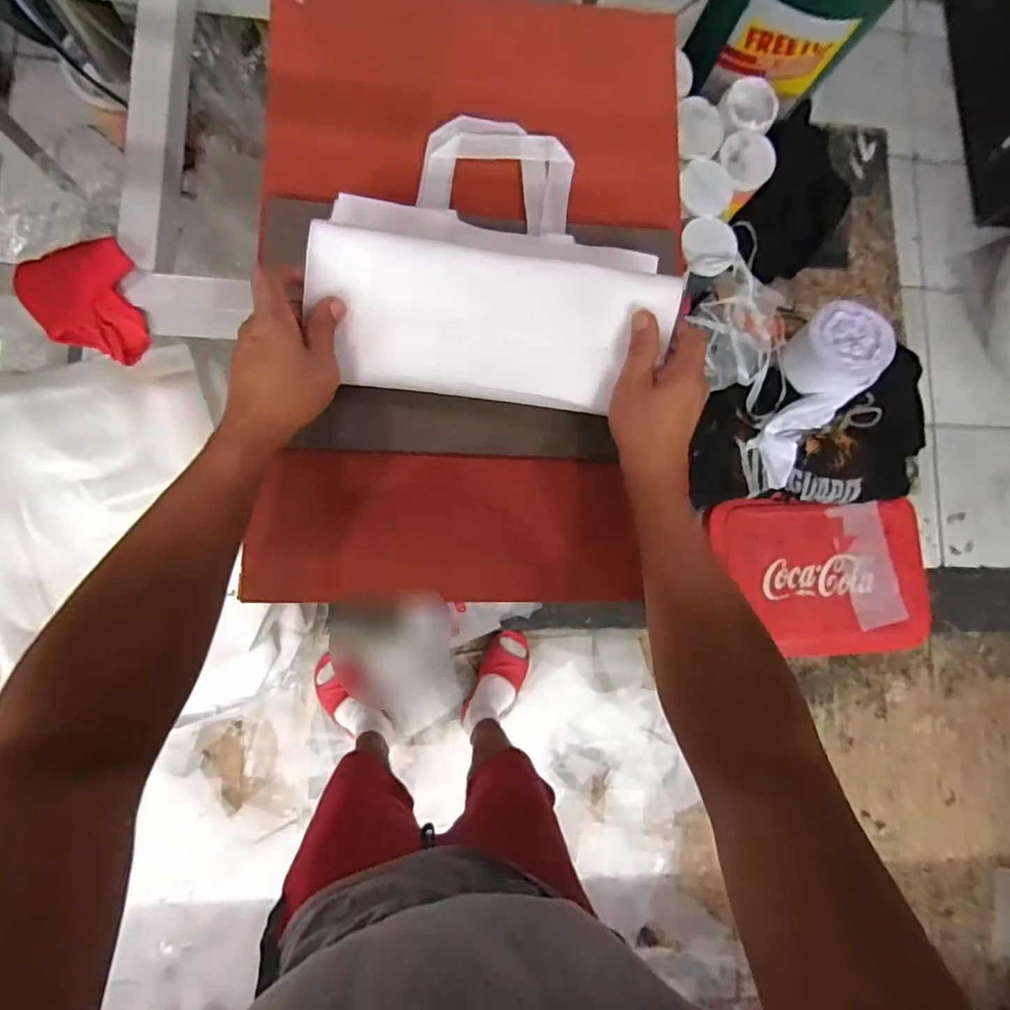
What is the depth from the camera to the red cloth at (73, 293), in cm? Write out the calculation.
Edge pixels: (16, 265), (148, 349)
Real span parallel to the image plane ≈ 17.7 cm
Span in the image = √((148 − 16)² + (349 − 265)²) = 156 px
Focal length ≈ 530 px
Depth = focal length × real span / span in the image = 530 × 17.7 / 156 = 60.1 cm
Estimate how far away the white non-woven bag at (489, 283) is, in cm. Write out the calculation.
Edge pixels: (303, 281), (683, 281)
Real span parallel to the image plane ≈ 32.9 cm
Span in the image = 683 − 303 = 380 px
Depth = focal length × real span / span in the image = 530 × 32.9 / 380 = 45.9 cm
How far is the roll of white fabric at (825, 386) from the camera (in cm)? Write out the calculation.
Edge pixels: (887, 320), (747, 480)
Real span parallel to the image plane ≈ 38.3 cm
Span in the image = √((887 − 747)² + (480 − 320)²) = 213 px
Depth = focal length × real span / span in the image = 530 × 38.3 / 213 = 95.3 cm
